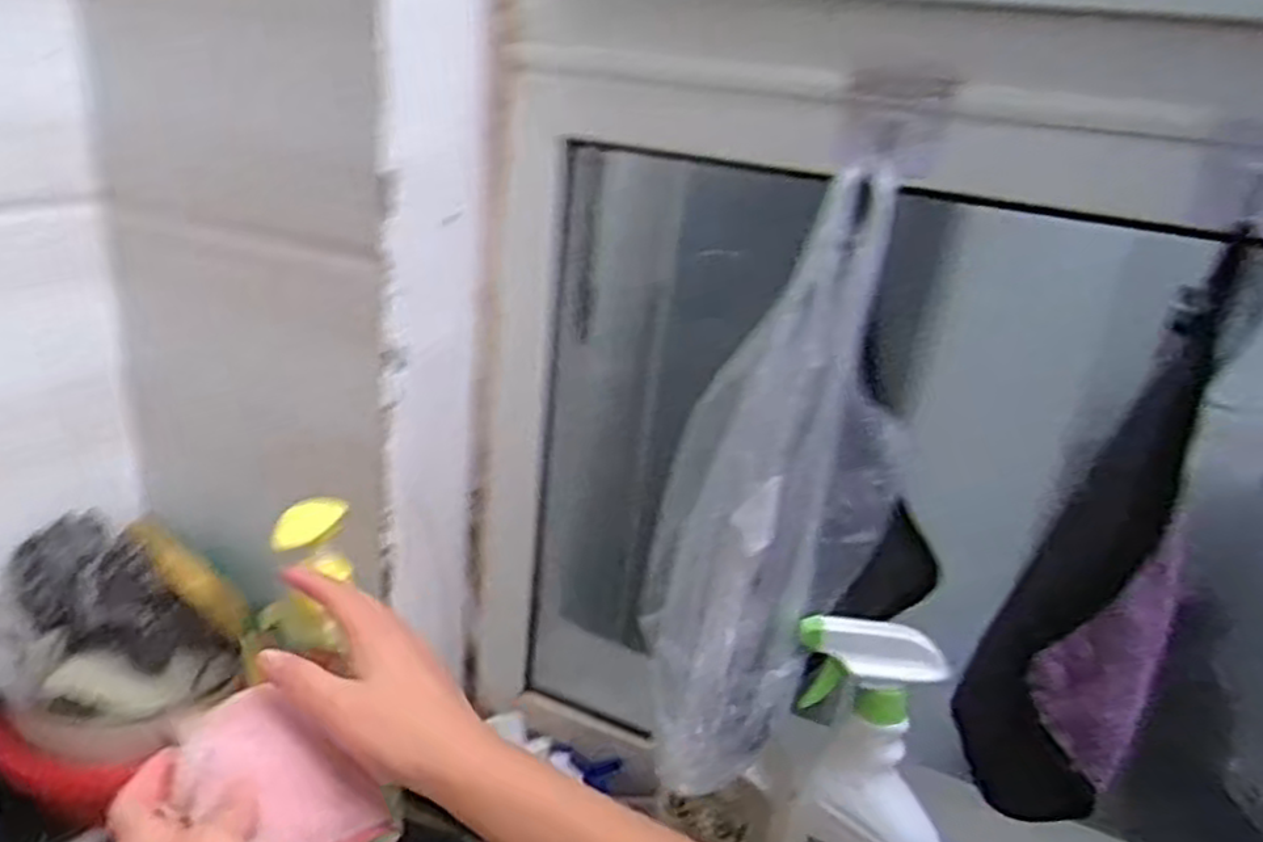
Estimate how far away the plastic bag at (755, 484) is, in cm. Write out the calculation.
Endpoints: (895, 208), (655, 775)
Real span ≈ 35.8 cm
Span in pixels = √((895 − 655)² + (775 − 208)²) = 616 px
Focal length ≈ 960 px
Depth = focal length × real span ÷ span in pixels = 960 × 35.8 ÷ 616 = 55.8 cm
